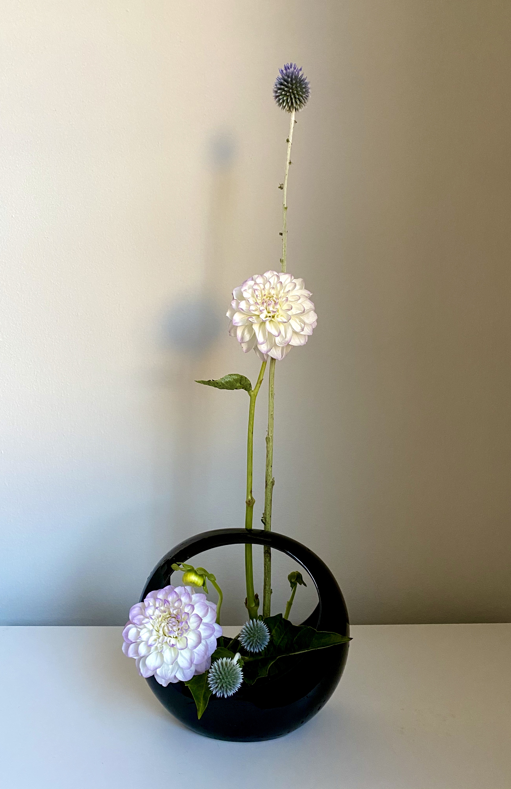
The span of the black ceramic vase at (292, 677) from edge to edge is 18.5 cm.
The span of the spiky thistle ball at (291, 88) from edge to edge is 3.7 cm.
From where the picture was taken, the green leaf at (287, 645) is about 73.0 cm away.
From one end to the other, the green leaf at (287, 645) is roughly 9.7 cm.
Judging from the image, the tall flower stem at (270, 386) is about 50.0 cm long.
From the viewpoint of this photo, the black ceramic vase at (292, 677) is 71.0 cm away.
